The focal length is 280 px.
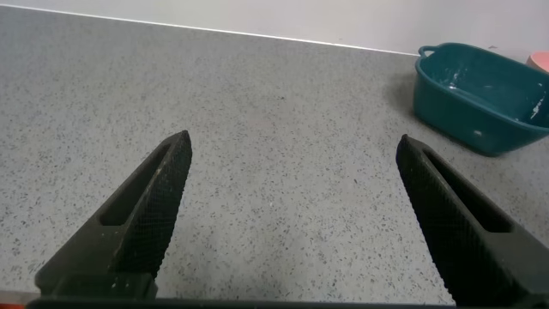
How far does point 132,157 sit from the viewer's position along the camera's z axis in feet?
1.110

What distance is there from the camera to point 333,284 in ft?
0.844

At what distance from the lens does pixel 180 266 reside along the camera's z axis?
255 mm

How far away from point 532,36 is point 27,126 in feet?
3.036

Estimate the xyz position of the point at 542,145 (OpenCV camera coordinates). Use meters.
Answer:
(0.439, -0.013, 0.441)

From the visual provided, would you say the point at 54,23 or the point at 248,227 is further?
the point at 54,23

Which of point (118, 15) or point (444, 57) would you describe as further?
point (118, 15)

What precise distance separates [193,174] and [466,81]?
19.82 inches

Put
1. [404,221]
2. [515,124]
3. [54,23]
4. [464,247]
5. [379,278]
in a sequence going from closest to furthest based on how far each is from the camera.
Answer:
[464,247] < [379,278] < [404,221] < [515,124] < [54,23]

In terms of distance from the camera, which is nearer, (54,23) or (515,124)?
(515,124)

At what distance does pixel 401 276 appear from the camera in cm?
26.9

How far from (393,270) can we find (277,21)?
1.722 ft

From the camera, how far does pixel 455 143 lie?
42.0 centimetres

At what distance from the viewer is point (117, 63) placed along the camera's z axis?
1.586ft

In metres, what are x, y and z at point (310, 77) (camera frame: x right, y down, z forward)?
(0.078, -0.141, 0.514)

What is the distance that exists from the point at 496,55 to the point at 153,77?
1.909 feet

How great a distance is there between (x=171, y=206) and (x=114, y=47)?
535 mm

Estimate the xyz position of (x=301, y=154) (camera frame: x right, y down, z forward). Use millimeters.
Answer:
(43, 2, 371)

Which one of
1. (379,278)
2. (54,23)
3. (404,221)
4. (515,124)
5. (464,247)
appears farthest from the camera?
(54,23)

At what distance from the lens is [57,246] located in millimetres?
255

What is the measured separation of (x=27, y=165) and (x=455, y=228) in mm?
408

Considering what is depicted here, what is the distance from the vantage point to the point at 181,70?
1.596 feet

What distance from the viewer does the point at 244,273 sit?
0.256 meters
